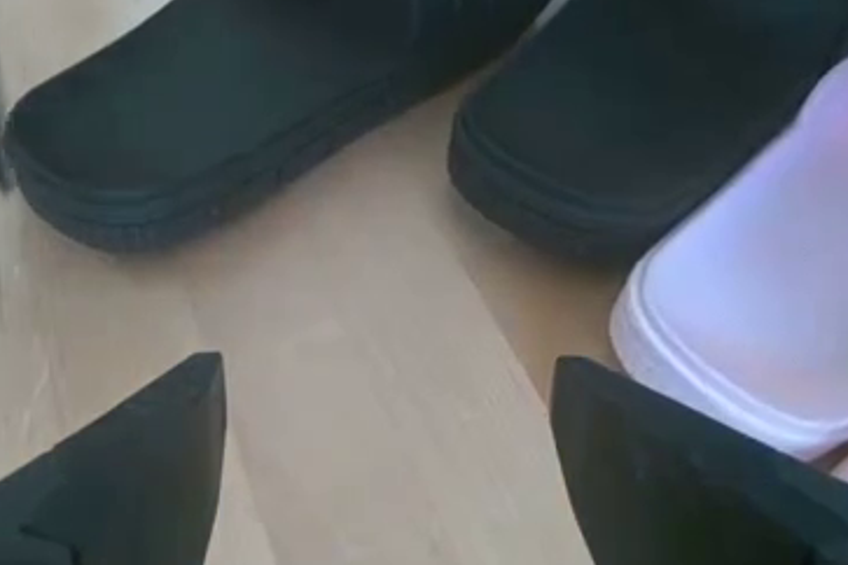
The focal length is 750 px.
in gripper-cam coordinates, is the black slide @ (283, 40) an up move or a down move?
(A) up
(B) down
A
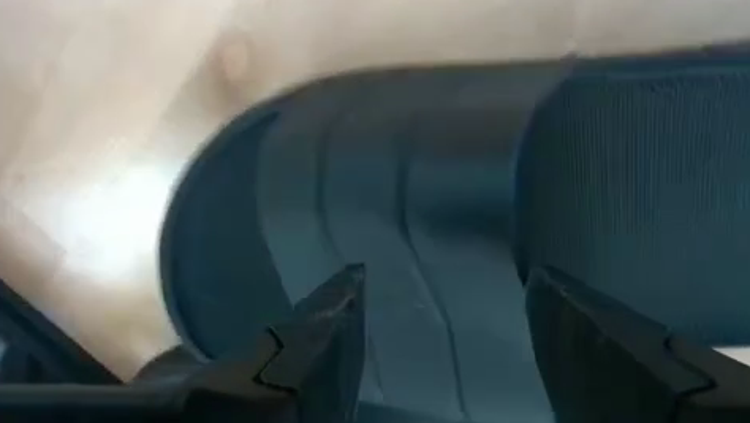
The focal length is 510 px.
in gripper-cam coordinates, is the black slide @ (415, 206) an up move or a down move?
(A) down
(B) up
B
